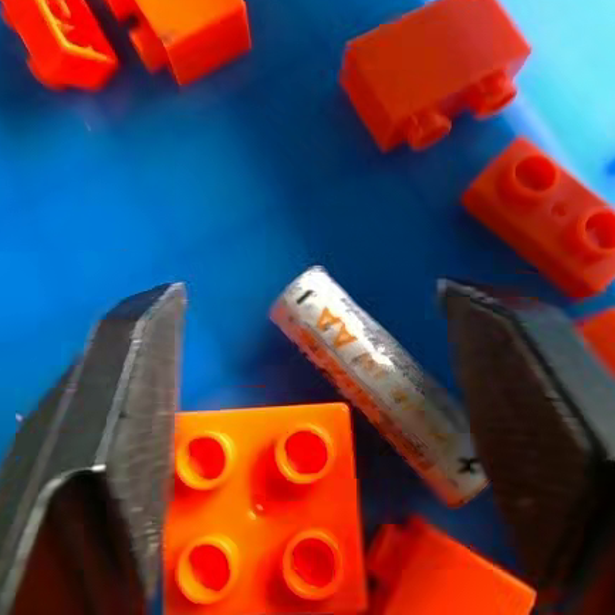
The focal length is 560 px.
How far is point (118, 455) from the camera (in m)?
0.065
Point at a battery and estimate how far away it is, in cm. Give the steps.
Location: (378, 378)
Opposite edges: (290, 283), (484, 488)
Size in the image = sqrt((484 - 290)^2 + (488 - 283)^2) = 282 px
Actual size: about 4.9 cm
Depth = focal length * actual size / size in the image = 560 * 4.9 / 282 = 9.7 cm
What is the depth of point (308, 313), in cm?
10.5
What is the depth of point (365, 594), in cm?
9.7
